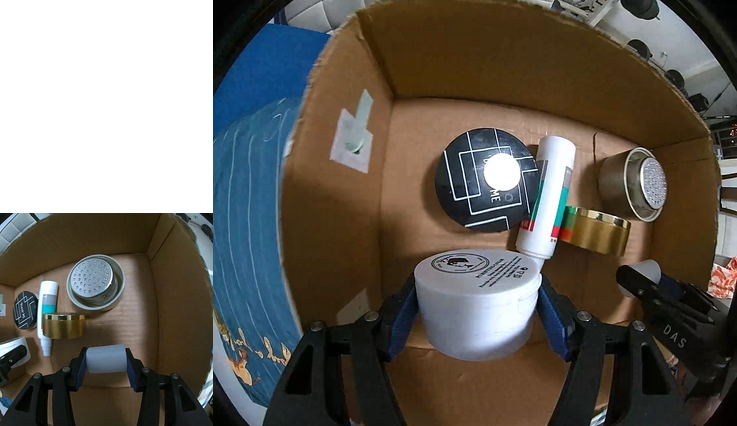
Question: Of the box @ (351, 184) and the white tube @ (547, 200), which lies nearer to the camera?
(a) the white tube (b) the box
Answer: (b) the box

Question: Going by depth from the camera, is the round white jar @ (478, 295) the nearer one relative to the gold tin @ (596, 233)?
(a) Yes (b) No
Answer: (a) Yes

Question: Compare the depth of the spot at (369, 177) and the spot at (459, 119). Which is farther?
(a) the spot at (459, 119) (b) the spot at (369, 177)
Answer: (a) the spot at (459, 119)

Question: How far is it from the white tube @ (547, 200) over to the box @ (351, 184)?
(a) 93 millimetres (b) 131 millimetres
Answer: (b) 131 millimetres

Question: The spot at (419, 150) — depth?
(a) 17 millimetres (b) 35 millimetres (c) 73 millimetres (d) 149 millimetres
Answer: (d) 149 millimetres

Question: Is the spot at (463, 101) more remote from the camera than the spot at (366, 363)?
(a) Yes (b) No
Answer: (a) Yes

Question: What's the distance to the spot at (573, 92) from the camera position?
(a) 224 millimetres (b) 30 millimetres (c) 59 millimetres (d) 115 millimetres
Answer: (d) 115 millimetres

